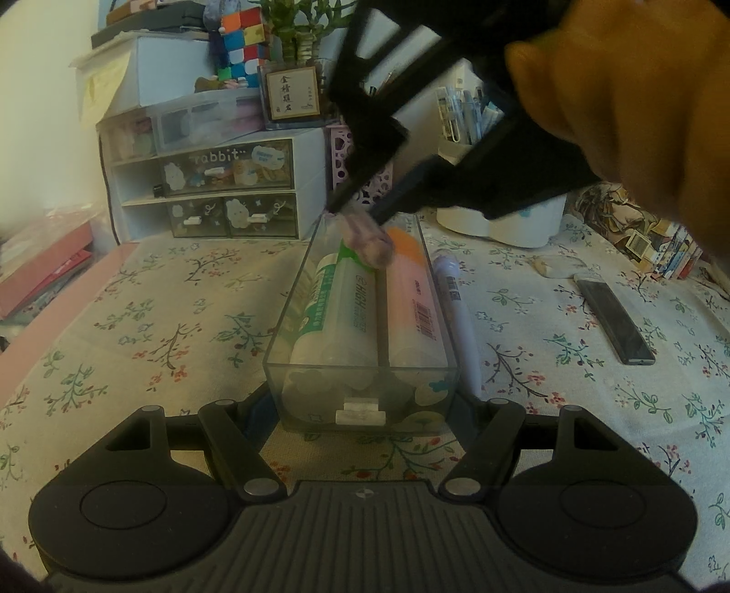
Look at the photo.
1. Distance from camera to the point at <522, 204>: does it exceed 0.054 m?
yes
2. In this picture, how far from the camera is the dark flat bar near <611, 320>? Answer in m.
0.20 m
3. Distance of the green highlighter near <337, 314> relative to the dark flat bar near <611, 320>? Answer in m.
0.20 m
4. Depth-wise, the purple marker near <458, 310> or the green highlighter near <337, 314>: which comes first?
the green highlighter
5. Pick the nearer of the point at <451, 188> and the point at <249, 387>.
the point at <451, 188>
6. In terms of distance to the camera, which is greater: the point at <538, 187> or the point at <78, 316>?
the point at <78, 316>
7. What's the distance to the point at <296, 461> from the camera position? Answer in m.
0.13 m
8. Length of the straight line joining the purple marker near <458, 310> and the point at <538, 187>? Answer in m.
0.09 m
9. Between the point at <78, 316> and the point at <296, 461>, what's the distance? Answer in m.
0.23 m
